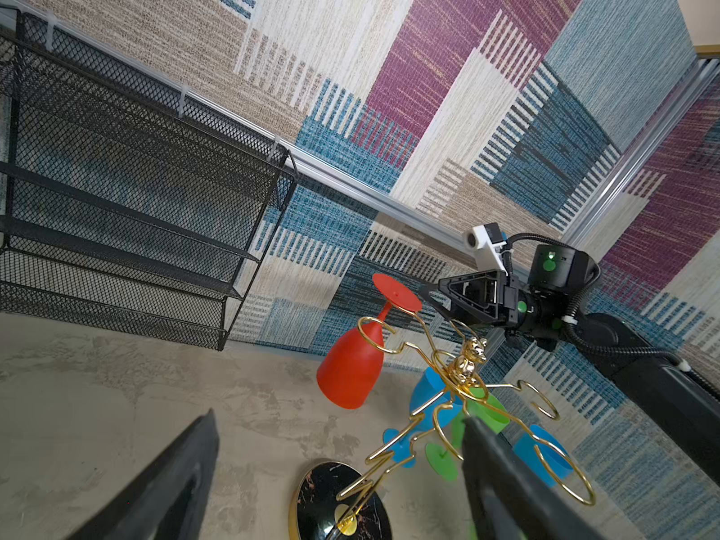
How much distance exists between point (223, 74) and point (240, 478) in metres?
0.54

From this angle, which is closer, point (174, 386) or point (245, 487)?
point (245, 487)

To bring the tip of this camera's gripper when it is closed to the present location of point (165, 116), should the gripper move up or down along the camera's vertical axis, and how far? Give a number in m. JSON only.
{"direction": "up", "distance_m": 0.241}

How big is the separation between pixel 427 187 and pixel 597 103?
16.08 inches

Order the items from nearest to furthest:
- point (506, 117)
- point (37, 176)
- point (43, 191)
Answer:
point (37, 176) < point (43, 191) < point (506, 117)

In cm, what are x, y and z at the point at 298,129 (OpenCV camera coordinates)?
(-10.5, -22.0, 49.3)

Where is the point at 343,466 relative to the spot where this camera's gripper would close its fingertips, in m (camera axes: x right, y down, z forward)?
(-0.022, 0.249, 0.403)

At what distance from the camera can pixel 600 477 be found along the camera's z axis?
720mm

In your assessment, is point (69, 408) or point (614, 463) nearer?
point (69, 408)

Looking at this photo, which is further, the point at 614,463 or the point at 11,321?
the point at 614,463

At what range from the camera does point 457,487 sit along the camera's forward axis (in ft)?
2.06

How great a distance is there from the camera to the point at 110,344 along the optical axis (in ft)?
1.54

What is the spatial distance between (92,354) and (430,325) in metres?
0.74

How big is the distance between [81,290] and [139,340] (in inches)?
4.56

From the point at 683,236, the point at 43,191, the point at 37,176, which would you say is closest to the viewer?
the point at 37,176

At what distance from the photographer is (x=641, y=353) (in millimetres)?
374

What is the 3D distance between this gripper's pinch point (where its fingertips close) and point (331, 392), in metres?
0.35

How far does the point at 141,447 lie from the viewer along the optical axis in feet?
1.26

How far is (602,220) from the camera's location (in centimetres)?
83.1

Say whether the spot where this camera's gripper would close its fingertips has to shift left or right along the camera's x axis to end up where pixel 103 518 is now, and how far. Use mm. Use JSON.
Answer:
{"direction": "left", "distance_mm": 40}

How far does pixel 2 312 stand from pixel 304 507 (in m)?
0.52

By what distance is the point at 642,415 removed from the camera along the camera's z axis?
0.69m

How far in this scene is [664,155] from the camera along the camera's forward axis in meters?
0.76

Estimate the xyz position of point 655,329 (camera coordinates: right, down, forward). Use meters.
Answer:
(0.632, 0.118, 0.703)

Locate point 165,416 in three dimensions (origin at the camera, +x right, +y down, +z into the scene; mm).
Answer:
(-285, 200, 428)

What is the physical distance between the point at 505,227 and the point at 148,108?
75.8cm

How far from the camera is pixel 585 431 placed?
29.91 inches
